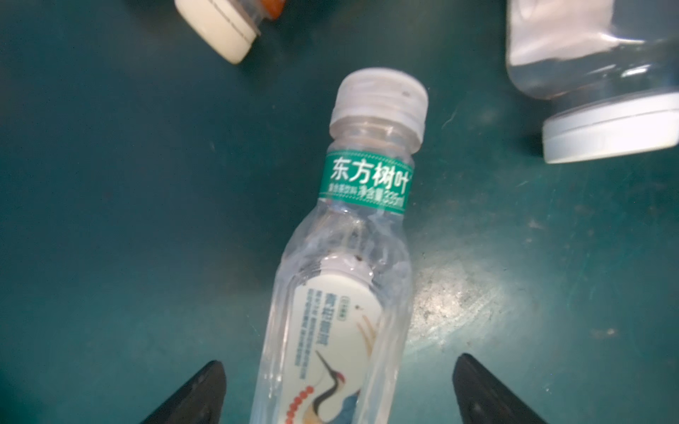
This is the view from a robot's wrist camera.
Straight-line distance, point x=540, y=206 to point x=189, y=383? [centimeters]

18.1cm

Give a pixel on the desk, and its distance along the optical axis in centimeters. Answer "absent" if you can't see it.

x=110, y=220, 14.7cm

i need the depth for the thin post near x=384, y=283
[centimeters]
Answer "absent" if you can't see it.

absent

